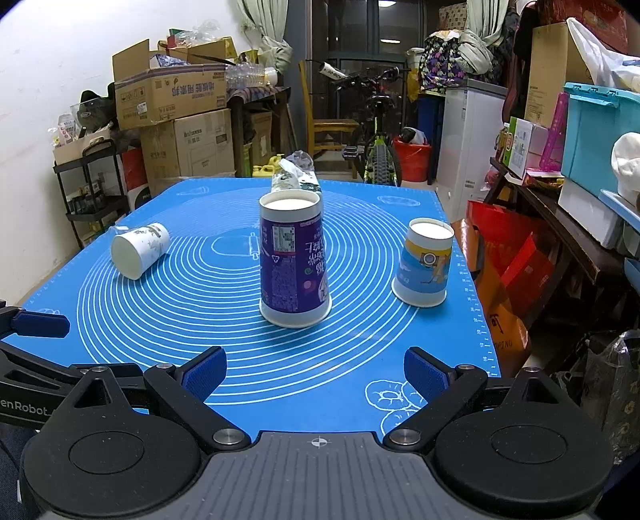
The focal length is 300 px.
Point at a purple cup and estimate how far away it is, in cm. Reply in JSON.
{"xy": [294, 261], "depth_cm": 26.7}
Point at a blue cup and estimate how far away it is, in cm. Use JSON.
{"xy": [424, 261], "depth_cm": 30.3}
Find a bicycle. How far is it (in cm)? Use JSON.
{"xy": [376, 131], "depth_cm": 115.8}
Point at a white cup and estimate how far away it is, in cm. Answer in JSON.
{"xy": [140, 249], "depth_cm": 35.0}
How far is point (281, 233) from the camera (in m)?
0.254
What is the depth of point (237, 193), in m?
0.636
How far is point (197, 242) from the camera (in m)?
0.456
